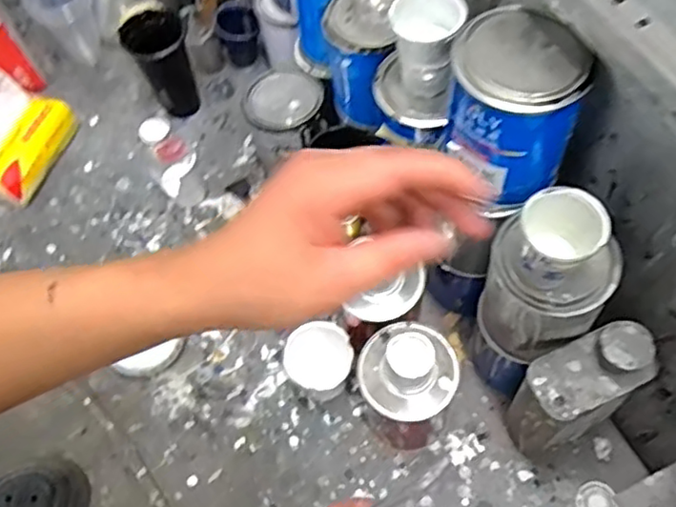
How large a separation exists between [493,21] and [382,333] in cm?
31.1

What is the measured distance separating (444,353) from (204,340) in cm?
33.0

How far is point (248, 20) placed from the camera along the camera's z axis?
1.009 meters

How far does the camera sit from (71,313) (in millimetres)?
315

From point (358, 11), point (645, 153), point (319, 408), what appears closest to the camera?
point (645, 153)

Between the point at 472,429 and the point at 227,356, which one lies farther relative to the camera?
the point at 227,356

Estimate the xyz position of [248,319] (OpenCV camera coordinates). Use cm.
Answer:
(-4.3, 3.2, 31.0)

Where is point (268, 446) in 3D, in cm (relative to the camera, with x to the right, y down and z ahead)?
(-8.0, 22.4, 74.8)

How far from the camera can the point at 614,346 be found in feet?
1.801

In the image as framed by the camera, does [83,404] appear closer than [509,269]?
No

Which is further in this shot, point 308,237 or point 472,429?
point 472,429

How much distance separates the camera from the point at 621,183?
0.527 meters

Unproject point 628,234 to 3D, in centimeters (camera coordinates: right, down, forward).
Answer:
(25.2, -1.6, 54.2)

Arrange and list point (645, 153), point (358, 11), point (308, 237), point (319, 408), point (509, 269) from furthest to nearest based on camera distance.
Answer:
point (319, 408)
point (358, 11)
point (509, 269)
point (645, 153)
point (308, 237)

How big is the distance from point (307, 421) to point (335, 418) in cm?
3.3

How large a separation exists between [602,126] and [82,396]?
0.661m

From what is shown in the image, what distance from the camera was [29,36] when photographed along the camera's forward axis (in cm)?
110.2

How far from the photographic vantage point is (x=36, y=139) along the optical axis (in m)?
0.945

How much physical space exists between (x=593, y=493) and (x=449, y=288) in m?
0.276

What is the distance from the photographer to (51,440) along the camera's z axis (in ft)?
2.570

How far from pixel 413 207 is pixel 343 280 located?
0.058 meters

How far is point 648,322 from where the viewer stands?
0.561 m

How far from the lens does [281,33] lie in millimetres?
913
